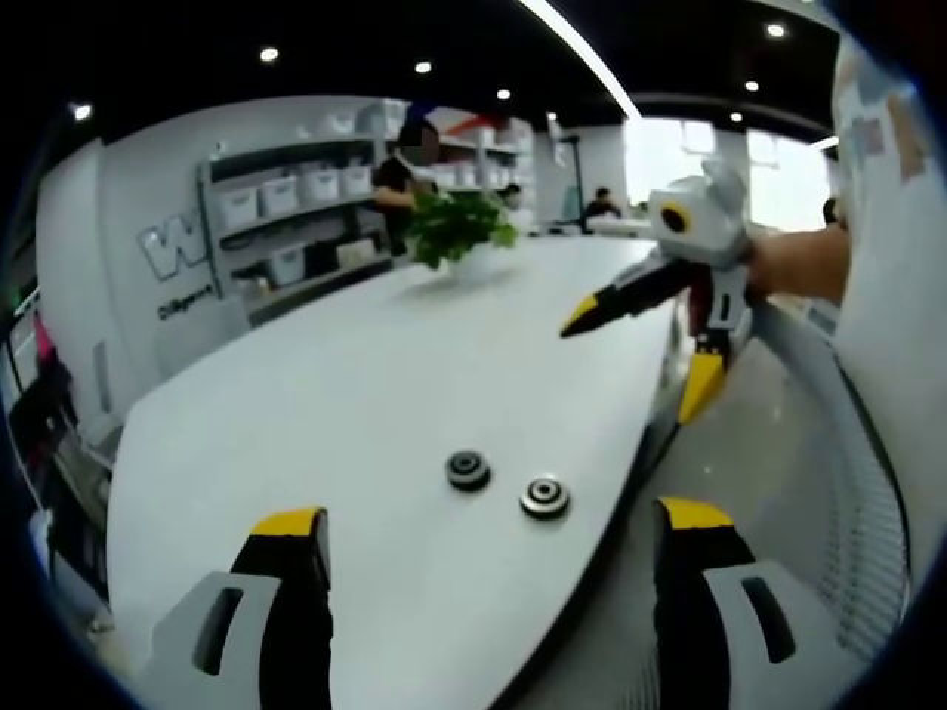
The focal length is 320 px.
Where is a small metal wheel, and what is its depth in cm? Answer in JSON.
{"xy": [468, 472], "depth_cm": 28.0}
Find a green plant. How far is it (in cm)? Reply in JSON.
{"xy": [455, 222], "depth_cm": 79.9}
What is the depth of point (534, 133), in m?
3.93
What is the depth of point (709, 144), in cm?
282.4
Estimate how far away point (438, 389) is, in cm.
44.4
